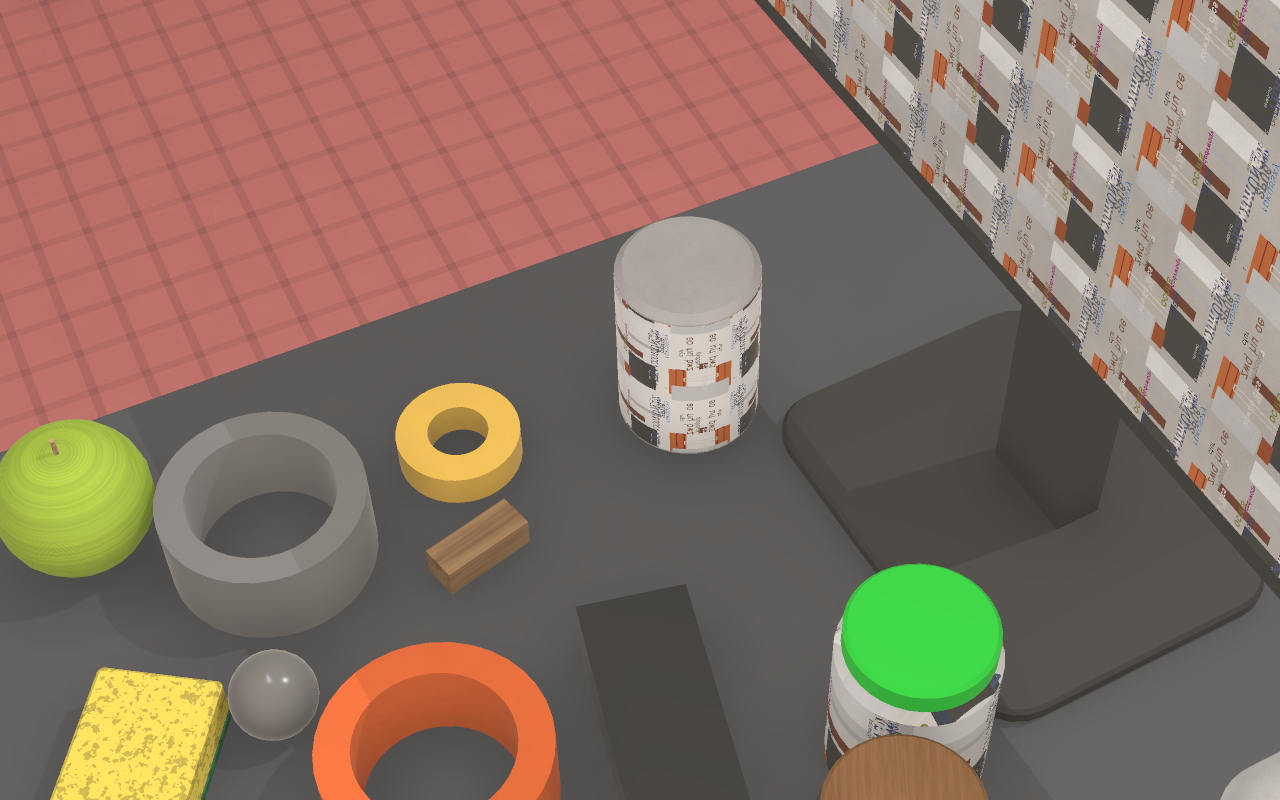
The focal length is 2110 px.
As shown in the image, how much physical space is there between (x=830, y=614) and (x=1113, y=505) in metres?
0.158

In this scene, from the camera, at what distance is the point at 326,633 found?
41.17 inches

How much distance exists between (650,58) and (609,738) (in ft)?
4.474

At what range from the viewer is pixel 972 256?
3.929 feet

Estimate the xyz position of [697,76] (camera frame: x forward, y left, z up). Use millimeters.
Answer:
(2213, -60, 339)

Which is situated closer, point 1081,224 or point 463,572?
point 1081,224

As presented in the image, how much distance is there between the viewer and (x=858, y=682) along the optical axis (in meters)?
0.908

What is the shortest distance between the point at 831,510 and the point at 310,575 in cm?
26.7

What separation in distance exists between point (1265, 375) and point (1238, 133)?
4.03 inches

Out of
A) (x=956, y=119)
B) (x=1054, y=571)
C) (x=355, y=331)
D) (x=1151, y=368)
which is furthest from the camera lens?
(x=355, y=331)

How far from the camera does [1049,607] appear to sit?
1.035 meters

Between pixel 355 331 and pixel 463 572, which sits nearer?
pixel 463 572

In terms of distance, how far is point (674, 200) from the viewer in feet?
6.886

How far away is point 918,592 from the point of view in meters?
0.922

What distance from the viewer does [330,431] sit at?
1065mm

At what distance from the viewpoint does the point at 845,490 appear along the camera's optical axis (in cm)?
108.2

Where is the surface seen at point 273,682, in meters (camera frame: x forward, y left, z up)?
(0.980, 0.170, -0.131)
